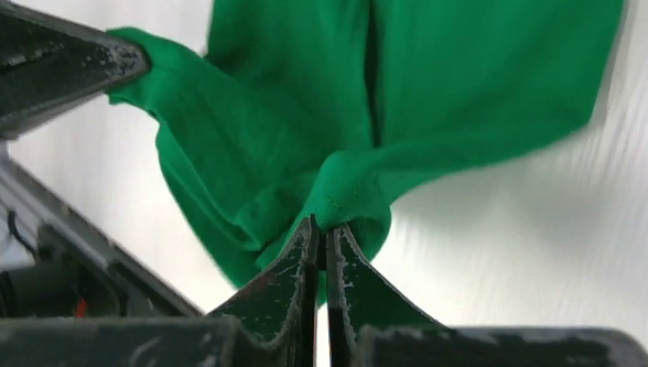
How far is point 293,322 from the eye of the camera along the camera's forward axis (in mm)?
73

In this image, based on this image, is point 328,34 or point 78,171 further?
point 78,171

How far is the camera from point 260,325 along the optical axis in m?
0.072

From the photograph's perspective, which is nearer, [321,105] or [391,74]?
[391,74]

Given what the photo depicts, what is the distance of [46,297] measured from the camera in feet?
1.485

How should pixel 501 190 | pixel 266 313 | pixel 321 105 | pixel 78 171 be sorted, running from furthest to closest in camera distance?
pixel 78 171 > pixel 321 105 > pixel 501 190 > pixel 266 313

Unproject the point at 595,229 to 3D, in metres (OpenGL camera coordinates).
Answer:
(0.104, -0.018, -0.178)

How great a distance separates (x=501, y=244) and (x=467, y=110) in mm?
59

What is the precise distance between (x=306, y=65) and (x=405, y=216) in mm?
98

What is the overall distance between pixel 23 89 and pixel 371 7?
164mm

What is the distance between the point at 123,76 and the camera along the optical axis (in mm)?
217

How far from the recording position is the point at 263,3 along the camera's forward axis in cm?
27.7

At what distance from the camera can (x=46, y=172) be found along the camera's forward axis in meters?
0.542

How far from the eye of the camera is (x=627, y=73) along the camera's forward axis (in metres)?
0.166

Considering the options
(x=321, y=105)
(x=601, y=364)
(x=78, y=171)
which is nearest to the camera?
(x=601, y=364)

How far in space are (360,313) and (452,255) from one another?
5.96 inches

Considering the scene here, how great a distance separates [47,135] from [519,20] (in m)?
0.519

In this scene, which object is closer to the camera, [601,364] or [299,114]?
[601,364]

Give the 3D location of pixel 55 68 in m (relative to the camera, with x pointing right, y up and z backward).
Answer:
(-0.118, 0.051, -0.210)

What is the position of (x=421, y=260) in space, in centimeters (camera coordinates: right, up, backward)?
(4.7, -3.7, -23.1)

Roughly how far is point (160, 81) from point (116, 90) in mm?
21

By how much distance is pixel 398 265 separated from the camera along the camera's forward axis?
241 mm

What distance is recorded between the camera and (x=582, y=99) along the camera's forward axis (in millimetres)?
175
